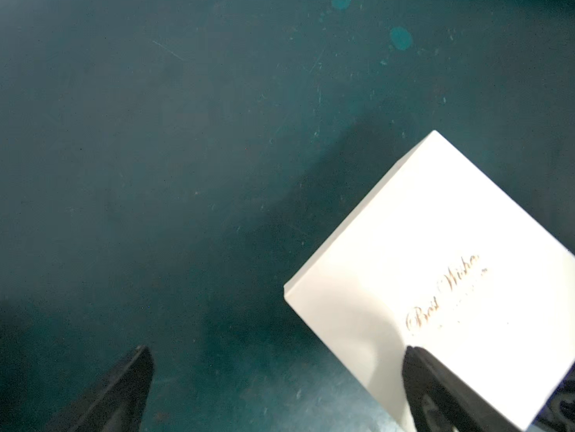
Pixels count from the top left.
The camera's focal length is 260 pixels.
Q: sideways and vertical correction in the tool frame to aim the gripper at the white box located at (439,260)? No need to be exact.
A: It's 6 cm right and 3 cm up in the gripper's frame.
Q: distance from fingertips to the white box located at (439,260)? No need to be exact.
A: 7 cm away.
